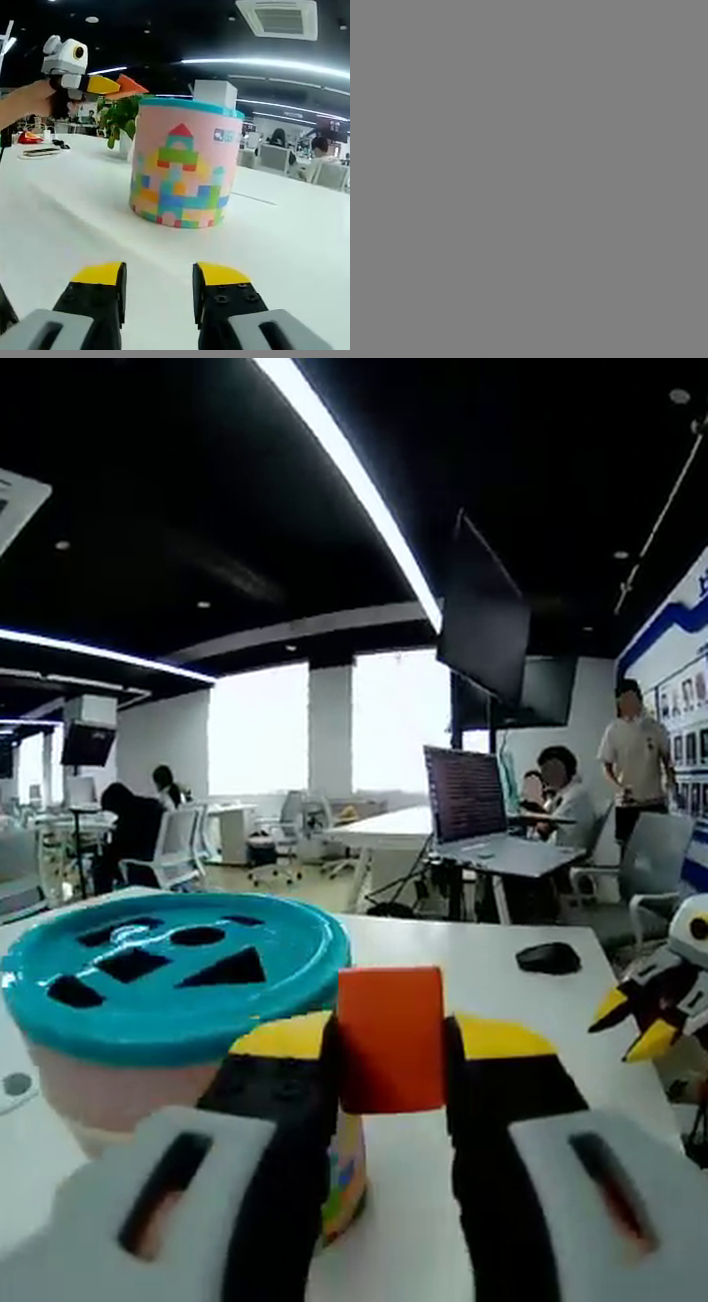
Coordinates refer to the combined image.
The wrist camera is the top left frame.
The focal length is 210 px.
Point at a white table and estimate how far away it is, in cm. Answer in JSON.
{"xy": [295, 255], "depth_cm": 25.0}
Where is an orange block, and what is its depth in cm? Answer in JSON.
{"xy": [131, 83], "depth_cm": 28.9}
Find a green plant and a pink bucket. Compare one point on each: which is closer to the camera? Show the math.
Green plant: at (118, 116), depth ≈ 81.1 cm
Pink bucket: at (181, 175), depth ≈ 31.9 cm
Comparison: 31.9 < 81.1
Closer to the camera: pink bucket
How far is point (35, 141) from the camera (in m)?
1.07
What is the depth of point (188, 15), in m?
2.43
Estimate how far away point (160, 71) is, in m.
5.11
